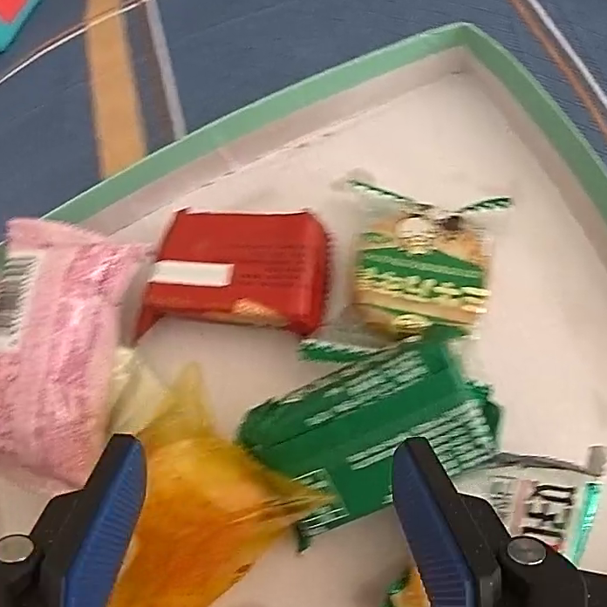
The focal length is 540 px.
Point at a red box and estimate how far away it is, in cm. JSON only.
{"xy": [243, 274], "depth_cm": 19.0}
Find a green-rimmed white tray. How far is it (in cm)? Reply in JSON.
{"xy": [602, 271], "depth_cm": 17.8}
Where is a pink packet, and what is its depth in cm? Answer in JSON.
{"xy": [51, 361], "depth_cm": 17.2}
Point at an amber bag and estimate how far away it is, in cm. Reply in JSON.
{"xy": [191, 545], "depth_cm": 14.5}
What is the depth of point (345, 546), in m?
0.175
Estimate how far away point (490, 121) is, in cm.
21.1
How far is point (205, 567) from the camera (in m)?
0.147
